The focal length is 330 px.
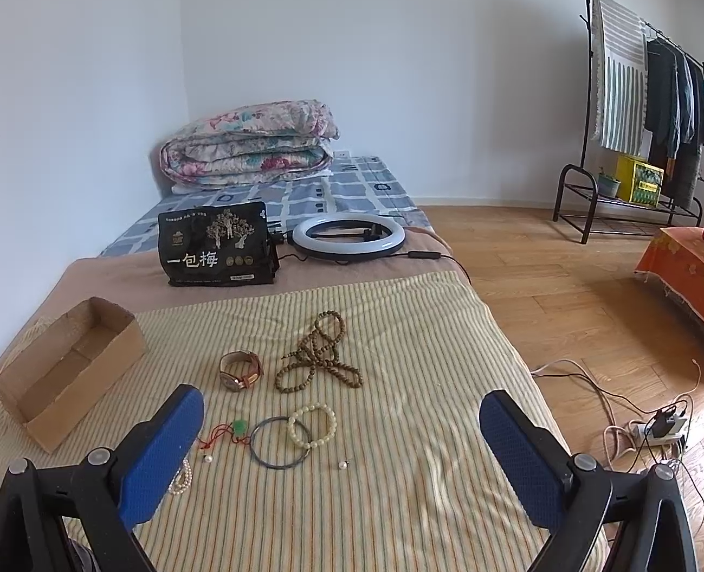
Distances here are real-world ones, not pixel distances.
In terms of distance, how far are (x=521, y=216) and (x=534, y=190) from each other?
275mm

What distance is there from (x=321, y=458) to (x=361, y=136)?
1689 millimetres

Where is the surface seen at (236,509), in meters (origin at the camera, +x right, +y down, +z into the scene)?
(-0.113, 0.223, 0.263)

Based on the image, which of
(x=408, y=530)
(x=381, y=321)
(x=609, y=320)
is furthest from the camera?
(x=609, y=320)

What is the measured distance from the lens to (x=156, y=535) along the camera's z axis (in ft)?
0.727

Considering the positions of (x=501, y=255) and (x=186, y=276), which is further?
(x=501, y=255)

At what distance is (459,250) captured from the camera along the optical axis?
56.70 inches

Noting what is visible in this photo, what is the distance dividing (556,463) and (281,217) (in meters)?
0.957

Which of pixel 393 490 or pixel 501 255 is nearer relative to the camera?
pixel 393 490

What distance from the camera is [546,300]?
43.40 inches

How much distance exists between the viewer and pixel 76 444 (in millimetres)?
292

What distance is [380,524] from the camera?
0.840ft

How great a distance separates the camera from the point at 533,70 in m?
1.470

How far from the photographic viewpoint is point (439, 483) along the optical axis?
291 millimetres

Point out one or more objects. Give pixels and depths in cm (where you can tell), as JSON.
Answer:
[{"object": "striped cloth", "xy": [391, 456], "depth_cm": 32.0}, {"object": "black snack bag", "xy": [218, 251], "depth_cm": 59.5}, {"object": "cream bead bracelet", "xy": [313, 422]}, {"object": "tan strap", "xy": [241, 371], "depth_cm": 42.6}, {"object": "dark bangle", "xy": [278, 441]}, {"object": "ring light", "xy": [348, 235]}]

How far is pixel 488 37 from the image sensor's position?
1.378 m

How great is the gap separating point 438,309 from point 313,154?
3.262 feet

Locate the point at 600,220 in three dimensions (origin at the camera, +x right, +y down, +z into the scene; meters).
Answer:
(1.675, -0.440, 1.755)
